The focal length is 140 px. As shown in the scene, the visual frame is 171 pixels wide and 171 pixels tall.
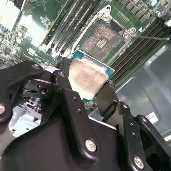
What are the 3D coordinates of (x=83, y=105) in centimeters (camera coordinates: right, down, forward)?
(-0.1, 1.2, 8.5)

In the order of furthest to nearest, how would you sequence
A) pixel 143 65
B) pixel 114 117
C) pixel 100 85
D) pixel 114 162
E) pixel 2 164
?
pixel 143 65
pixel 100 85
pixel 114 117
pixel 114 162
pixel 2 164

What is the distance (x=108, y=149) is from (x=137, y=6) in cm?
22.1

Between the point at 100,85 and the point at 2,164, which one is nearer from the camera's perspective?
the point at 2,164

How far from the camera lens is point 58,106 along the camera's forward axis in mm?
89

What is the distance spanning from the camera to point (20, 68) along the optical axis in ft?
0.296

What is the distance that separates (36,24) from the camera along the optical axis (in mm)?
228

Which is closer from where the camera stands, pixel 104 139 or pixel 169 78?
pixel 104 139

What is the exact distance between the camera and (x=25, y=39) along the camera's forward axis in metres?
0.241

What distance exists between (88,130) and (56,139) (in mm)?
15

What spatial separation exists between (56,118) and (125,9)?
21.4 centimetres

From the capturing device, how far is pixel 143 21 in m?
0.227

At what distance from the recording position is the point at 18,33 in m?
0.234

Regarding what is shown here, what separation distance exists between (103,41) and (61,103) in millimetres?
187

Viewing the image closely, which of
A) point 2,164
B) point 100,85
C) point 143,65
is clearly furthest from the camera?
point 143,65

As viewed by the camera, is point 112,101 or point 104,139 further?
point 112,101

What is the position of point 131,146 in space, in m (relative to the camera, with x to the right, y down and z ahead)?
(0.024, 0.032, 0.076)

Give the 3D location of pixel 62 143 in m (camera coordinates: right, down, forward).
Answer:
(-0.010, 0.026, 0.064)

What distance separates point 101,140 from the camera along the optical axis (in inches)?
3.04

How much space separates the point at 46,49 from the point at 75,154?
0.224m

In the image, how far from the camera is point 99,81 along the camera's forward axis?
0.147 metres

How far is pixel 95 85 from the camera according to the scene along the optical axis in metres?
0.150

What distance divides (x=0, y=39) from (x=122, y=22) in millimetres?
213
